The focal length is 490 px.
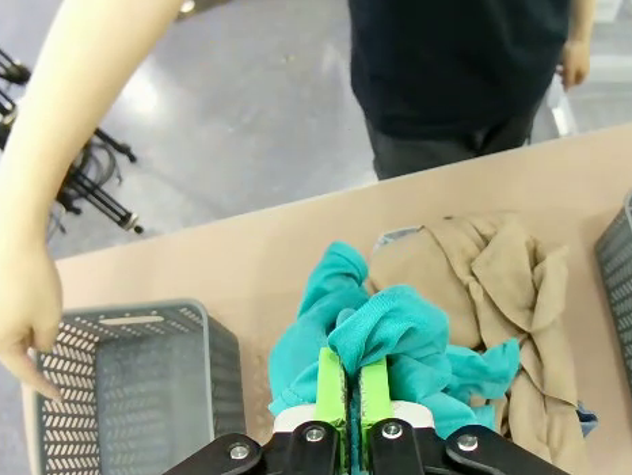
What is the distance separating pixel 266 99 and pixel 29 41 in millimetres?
1497

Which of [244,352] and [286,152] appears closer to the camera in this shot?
[244,352]

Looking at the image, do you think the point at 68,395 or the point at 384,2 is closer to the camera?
the point at 384,2

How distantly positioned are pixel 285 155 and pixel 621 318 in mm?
1323

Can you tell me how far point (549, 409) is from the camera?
40.1 cm

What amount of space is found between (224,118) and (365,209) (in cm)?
128.2

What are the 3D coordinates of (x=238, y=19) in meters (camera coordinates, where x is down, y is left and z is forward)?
(-0.916, 0.335, 1.925)

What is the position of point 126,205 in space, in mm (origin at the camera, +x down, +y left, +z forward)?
(-113, 696, 1719)

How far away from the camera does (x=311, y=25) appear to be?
1841 mm

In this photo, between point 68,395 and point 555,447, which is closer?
point 555,447

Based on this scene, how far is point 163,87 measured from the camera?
1874 millimetres

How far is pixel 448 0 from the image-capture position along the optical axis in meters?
0.450

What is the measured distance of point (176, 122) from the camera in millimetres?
1799

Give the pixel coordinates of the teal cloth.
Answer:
[400,344]

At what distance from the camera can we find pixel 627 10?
1.576m

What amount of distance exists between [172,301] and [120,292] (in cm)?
19.8

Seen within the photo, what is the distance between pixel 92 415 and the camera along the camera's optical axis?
56.6 centimetres

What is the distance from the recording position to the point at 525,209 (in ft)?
1.892
